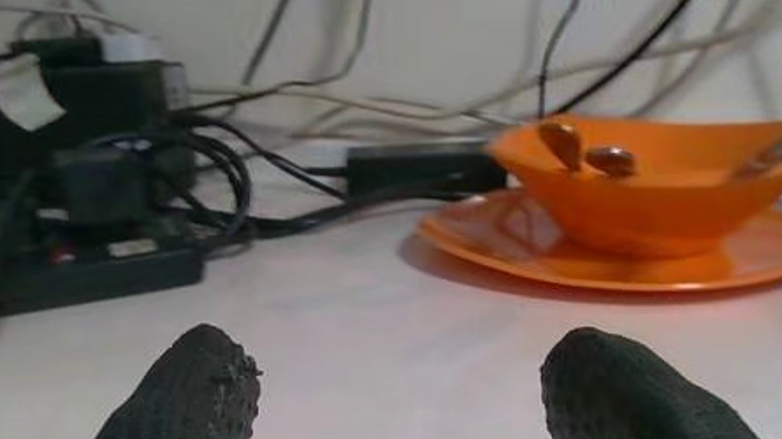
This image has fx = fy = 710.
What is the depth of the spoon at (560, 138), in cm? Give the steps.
True size ≈ 2.4 cm
Endpoints: (545, 123), (581, 159)
Size in the image = √((581 - 545)² + (159 - 123)²) = 51 px
Depth = focal length × true size / size in the image = 710 × 2.4 / 51 = 33.4 cm
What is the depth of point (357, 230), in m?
0.486
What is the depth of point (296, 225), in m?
0.485
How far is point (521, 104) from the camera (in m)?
0.590
